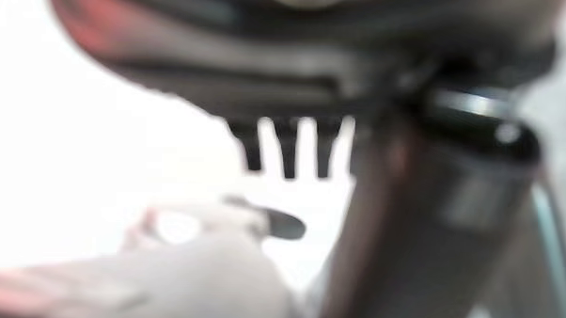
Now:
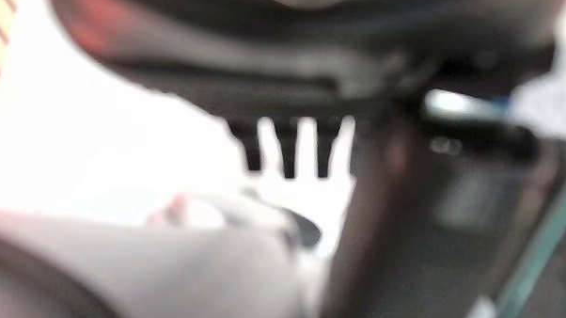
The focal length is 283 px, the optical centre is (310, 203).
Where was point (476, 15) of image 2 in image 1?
on the gripper
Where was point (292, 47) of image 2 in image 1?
on the gripper
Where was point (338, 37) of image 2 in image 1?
on the gripper
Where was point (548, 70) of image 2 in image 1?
on the gripper
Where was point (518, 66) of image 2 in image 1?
on the gripper
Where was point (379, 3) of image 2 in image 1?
on the gripper
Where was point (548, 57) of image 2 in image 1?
on the gripper
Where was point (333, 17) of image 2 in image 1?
on the gripper
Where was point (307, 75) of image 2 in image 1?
on the gripper
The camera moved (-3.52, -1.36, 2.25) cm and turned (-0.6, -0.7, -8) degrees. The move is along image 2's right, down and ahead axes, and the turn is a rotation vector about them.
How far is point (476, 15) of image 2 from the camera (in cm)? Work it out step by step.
Match in image 1: it moves with the camera, so can't triangulate
Depth: about 4.1 cm
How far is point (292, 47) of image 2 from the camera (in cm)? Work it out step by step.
Match in image 1: it moves with the camera, so can't triangulate
Depth: about 4.7 cm
